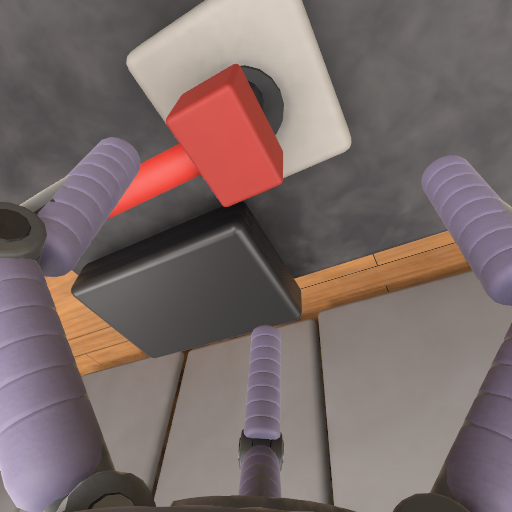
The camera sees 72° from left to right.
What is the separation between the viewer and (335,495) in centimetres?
100.5

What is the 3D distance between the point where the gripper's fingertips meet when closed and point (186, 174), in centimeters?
10.1

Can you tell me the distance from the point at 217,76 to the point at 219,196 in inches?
2.50

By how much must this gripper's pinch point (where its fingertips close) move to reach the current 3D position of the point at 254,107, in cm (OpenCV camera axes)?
(-0.7, -7.3, 6.2)

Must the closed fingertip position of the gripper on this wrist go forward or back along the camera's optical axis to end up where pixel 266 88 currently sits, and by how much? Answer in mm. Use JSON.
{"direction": "forward", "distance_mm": 105}

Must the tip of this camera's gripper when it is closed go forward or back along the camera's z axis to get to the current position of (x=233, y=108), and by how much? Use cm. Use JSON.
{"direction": "forward", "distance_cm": 4.1}

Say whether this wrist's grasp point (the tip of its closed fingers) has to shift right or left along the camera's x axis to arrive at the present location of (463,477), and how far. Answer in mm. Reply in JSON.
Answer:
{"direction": "right", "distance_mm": 24}

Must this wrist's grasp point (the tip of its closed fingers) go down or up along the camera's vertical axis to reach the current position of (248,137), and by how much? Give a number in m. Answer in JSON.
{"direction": "up", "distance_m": 0.053}

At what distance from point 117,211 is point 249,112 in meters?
0.111

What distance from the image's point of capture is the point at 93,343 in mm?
1895

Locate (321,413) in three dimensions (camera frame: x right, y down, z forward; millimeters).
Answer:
(228, 549, 1231)

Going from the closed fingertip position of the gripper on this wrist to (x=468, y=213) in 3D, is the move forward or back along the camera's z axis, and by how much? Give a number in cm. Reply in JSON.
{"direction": "back", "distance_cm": 4.5}

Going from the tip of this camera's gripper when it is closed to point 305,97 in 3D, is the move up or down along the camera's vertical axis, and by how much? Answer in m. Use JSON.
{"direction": "up", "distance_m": 0.101}

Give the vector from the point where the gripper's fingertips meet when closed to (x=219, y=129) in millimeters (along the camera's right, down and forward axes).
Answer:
(-25, -57, 49)

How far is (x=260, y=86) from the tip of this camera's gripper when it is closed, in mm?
148

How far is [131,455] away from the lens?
1441 millimetres

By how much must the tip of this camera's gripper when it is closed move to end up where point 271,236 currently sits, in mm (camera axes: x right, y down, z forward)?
(10, -14, 247)

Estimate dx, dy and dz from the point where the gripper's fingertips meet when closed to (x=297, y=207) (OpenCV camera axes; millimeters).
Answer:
(34, -41, 220)

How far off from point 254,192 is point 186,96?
0.063 m

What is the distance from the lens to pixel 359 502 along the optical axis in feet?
3.155
